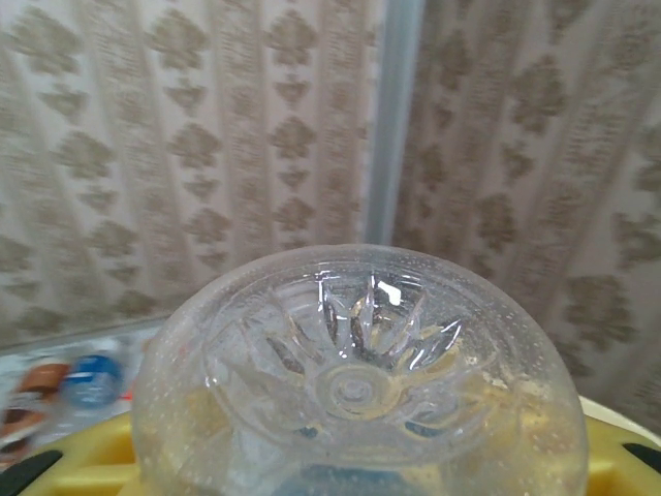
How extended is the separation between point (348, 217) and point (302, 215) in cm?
8.8

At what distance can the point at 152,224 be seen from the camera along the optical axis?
614mm

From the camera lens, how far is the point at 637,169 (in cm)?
28.6

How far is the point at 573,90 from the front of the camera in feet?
1.07

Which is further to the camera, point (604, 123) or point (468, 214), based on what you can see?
point (468, 214)

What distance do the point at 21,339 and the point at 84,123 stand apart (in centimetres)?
39.5

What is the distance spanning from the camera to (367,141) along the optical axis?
0.65m

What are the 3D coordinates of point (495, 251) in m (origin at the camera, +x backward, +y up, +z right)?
(-0.450, -0.004, 0.181)

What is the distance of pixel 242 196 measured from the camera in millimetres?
635

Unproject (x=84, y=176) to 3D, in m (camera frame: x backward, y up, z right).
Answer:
(-0.543, 0.097, -0.339)

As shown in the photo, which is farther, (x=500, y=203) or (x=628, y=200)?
(x=500, y=203)

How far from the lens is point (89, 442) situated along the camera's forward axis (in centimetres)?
6.4

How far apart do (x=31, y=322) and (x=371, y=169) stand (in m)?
0.61

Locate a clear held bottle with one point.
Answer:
(356, 382)

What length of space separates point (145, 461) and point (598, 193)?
0.36 m

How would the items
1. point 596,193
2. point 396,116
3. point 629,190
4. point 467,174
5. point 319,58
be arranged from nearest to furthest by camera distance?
point 629,190 → point 596,193 → point 467,174 → point 319,58 → point 396,116

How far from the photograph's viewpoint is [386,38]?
1.820 ft

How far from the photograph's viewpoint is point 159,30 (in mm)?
475
